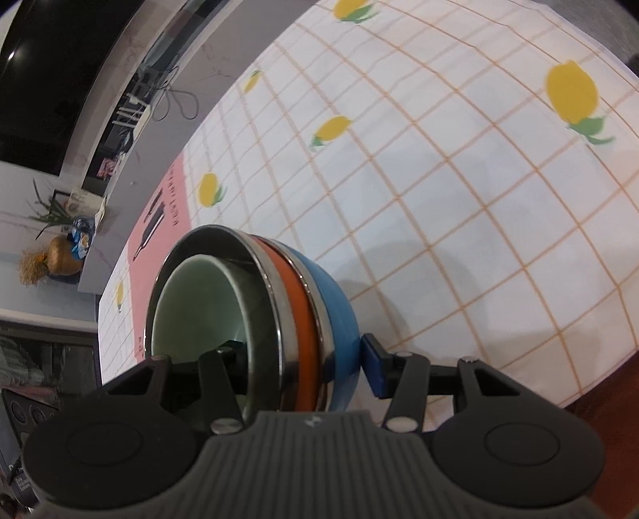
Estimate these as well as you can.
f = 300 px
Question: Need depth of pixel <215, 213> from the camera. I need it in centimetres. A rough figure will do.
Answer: ~39 cm

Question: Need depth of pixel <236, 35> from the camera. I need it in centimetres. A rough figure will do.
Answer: ~104 cm

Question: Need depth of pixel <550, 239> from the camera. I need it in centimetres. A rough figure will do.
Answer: ~15 cm

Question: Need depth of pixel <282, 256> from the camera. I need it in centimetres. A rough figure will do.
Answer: ~13 cm

